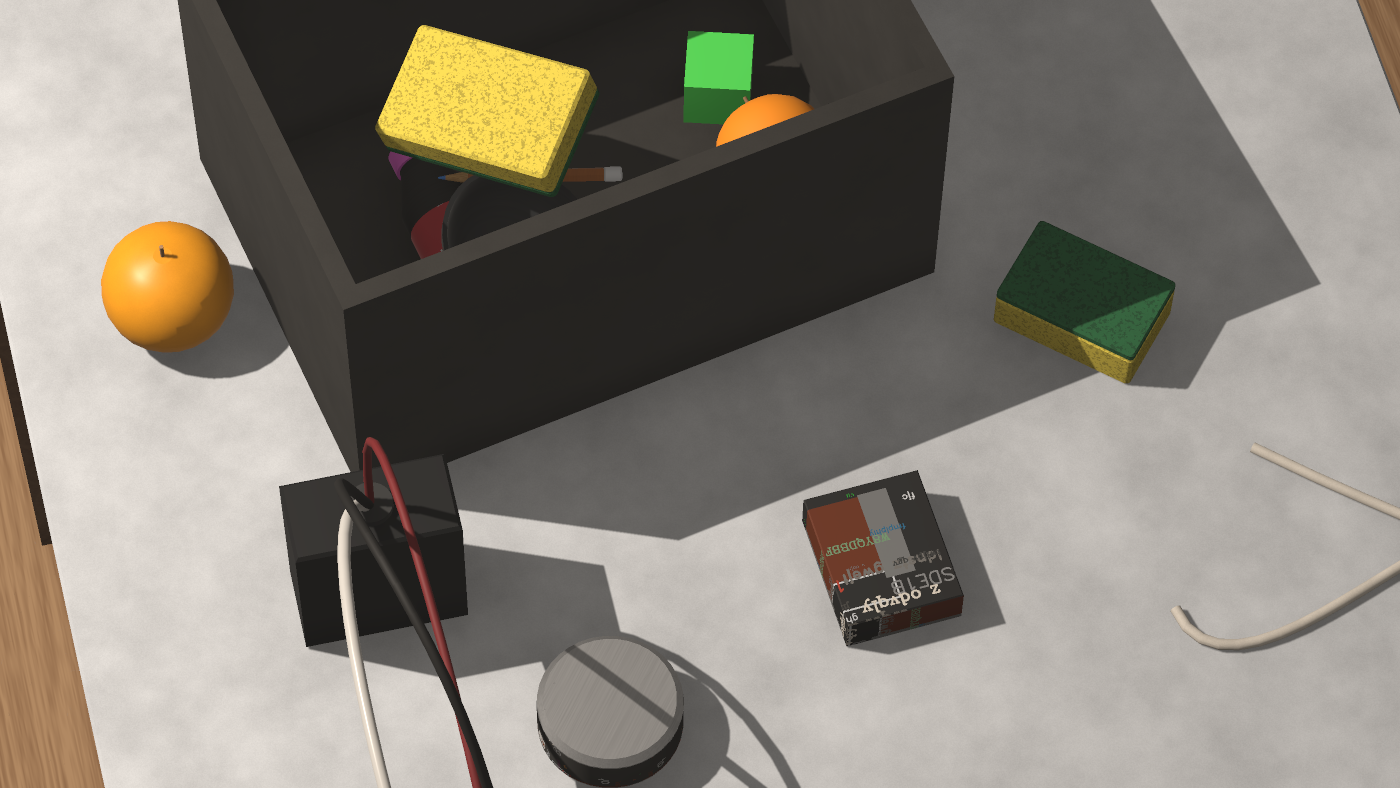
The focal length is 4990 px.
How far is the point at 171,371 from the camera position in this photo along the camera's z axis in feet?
9.899

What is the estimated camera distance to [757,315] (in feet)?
9.856

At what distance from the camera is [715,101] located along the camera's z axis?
3083 mm

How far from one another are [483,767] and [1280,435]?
658 millimetres

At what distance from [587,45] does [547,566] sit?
0.368m

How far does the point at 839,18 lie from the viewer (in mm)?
3000

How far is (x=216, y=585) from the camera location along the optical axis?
2.946 meters

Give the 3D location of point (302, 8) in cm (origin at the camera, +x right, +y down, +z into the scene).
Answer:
(-23.7, -23.0, 297.9)

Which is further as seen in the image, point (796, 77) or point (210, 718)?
point (796, 77)

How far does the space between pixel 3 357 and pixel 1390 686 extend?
1251 mm

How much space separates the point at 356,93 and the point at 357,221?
0.081 m

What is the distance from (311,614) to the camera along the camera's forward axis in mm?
2890

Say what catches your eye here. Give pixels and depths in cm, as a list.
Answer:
- block (716, 75): 307.5 cm
- box (882, 558): 292.9 cm

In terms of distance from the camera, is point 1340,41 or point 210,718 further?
point 1340,41

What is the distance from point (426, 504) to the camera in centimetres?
284.9

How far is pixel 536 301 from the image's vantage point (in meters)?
2.872

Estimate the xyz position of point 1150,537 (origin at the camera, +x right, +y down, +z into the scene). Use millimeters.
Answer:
(268, 85, 2969)

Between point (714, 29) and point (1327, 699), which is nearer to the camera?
point (1327, 699)
